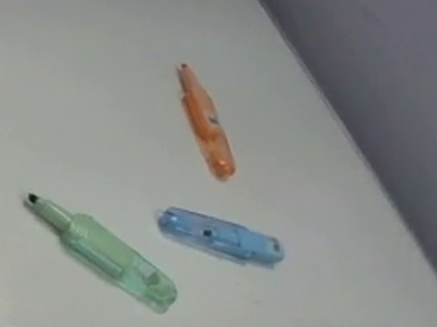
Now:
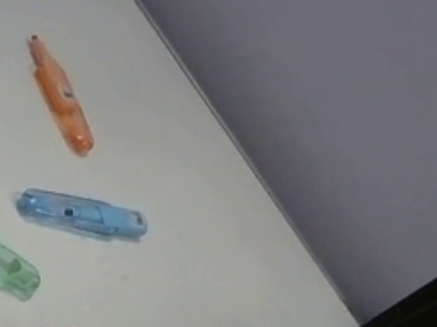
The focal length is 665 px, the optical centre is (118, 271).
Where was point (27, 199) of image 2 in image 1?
[169, 216]
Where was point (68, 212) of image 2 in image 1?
[207, 233]
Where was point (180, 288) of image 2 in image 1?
[313, 319]
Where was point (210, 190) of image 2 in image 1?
[349, 225]
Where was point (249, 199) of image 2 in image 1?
[389, 237]
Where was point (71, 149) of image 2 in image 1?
[213, 173]
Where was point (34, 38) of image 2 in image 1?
[184, 66]
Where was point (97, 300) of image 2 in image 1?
[230, 321]
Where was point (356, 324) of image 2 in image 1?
out of view
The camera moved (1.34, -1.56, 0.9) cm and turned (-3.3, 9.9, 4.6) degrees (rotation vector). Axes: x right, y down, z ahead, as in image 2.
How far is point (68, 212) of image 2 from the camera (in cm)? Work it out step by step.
Match in image 1: (207, 233)
Lens distortion: small
Corrected for the turn = (207, 233) rotated by (3.3, -9.9, -4.6) degrees = (87, 192)
Parallax in y = 192 - 212 = -20 px
Pixels from centre = 192 - 271 = -79 px
Depth = (focal length * move down - pixels from centre * move ahead) / parallax = (665 * (-1.56) - (-79) * 0.9) / (-20) = (-1037.4 - (-71.1)) / (-20) = -966.3 / (-20) = 48.3 cm
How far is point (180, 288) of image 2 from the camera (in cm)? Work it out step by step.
Match in image 1: (313, 319)
Lens distortion: small
Corrected for the turn = (313, 319) rotated by (3.3, -9.9, -4.6) degrees = (194, 269)
Parallax in y = 269 - 288 = -19 px
Pixels from centre = 269 - 271 = -2 px
Depth = (focal length * move down - pixels from centre * move ahead) / parallax = (665 * (-1.56) - (-2) * 0.9) / (-19) = (-1037.4 - (-1.8)) / (-19) = -1035.6 / (-19) = 54.5 cm
